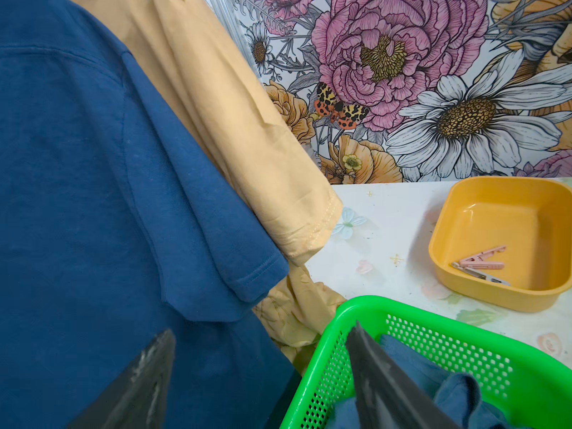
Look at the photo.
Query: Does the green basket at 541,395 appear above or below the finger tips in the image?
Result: below
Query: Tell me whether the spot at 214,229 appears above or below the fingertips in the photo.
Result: above
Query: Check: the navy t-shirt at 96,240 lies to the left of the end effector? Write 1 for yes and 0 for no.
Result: 1
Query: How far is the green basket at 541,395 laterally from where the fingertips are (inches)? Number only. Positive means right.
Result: +11.6
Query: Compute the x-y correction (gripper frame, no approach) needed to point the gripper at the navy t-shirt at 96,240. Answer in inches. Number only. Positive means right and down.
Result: -6.1, +1.5
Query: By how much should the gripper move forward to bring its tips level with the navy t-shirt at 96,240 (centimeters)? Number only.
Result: 12.3
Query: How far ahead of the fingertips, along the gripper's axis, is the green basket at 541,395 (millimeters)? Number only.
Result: 80
